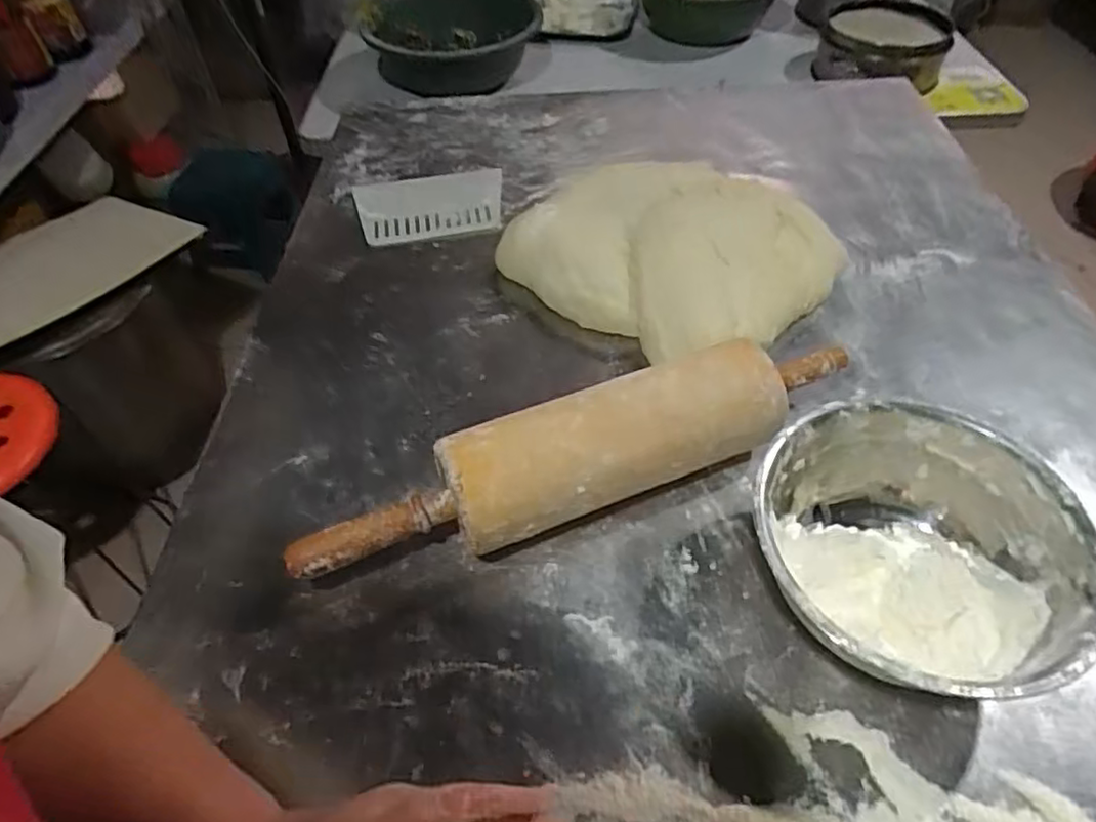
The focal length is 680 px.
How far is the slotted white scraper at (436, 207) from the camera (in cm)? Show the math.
Endpoints: (358, 217), (501, 198)
True span: about 14.5 cm
Span in the image = sqrt((501 - 358)^2 + (217 - 198)^2) = 144 px
Distance = focal length * true span / span in the image = 680 * 14.5 / 144 = 68.5 cm
